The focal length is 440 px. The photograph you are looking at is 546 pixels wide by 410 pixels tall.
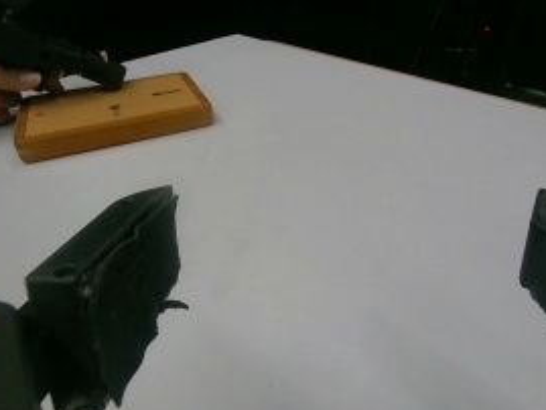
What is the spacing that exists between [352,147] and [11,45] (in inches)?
12.28

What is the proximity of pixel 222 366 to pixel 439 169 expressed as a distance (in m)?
0.230

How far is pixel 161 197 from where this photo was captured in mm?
93

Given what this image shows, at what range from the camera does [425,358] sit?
205 millimetres

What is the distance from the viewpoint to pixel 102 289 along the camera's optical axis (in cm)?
6.8

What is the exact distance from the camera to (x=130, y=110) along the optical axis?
423 mm

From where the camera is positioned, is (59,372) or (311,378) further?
(311,378)

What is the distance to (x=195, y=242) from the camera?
0.947 ft

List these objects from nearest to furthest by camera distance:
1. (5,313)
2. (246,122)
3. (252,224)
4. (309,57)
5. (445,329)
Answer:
1. (5,313)
2. (445,329)
3. (252,224)
4. (246,122)
5. (309,57)

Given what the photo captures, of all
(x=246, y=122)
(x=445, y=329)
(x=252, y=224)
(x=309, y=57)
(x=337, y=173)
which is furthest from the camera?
(x=309, y=57)

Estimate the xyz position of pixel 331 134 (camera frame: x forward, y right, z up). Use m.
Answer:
(0.407, 0.055, 0.065)

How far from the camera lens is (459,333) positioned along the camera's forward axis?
0.701 ft

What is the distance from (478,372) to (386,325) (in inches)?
1.84

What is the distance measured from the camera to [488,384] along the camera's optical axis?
0.191 metres

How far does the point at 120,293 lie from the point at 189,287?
0.186 m

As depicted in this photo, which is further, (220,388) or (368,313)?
(368,313)

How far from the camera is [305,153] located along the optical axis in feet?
1.247

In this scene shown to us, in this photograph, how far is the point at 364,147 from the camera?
383mm

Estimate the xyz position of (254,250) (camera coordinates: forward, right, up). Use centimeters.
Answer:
(27.8, -1.1, -2.8)

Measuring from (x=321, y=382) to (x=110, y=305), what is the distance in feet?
0.495

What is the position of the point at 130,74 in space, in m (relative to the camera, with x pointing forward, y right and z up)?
(0.581, -0.183, 0.170)

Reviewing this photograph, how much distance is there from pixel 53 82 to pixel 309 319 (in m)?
0.385

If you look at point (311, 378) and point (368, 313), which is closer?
point (311, 378)
